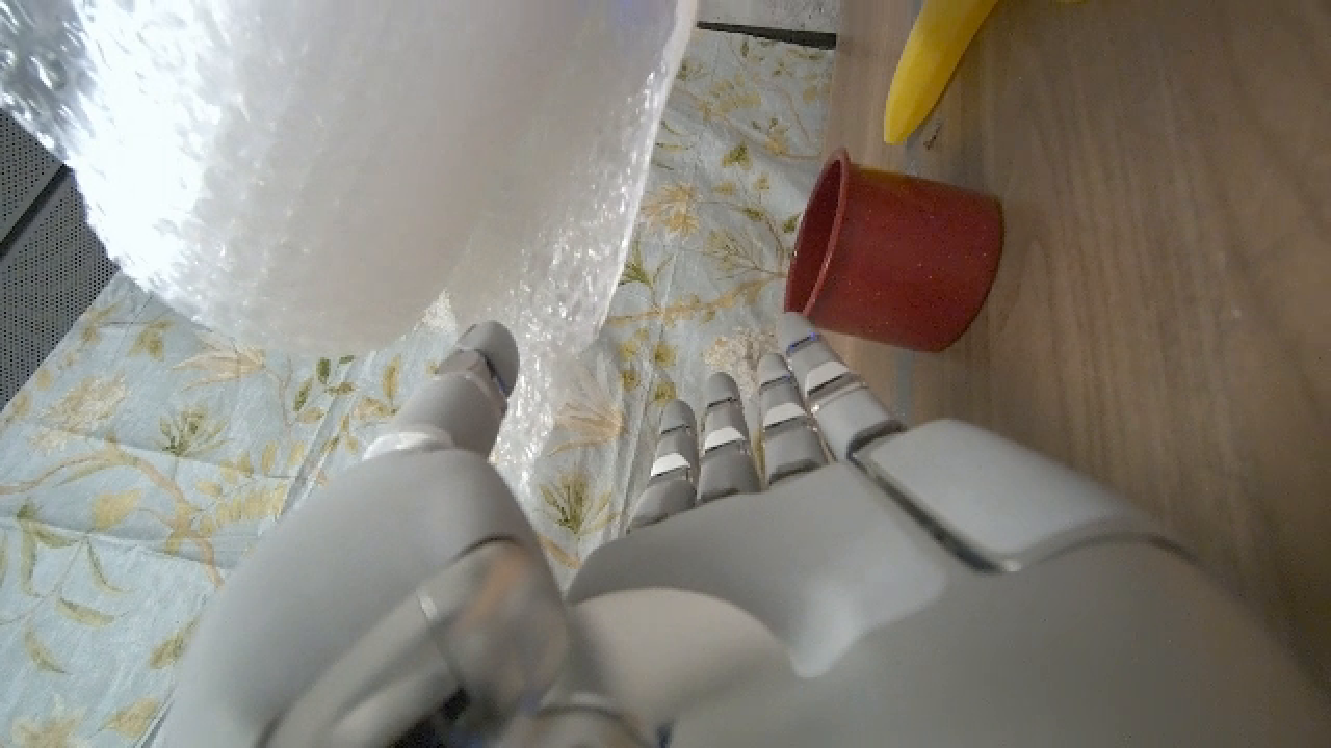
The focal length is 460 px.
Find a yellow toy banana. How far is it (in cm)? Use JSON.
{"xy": [936, 65], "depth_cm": 29.8}
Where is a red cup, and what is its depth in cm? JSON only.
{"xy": [899, 256], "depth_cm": 21.6}
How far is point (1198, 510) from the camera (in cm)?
11.7
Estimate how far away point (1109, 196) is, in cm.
16.3
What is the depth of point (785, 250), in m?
0.63
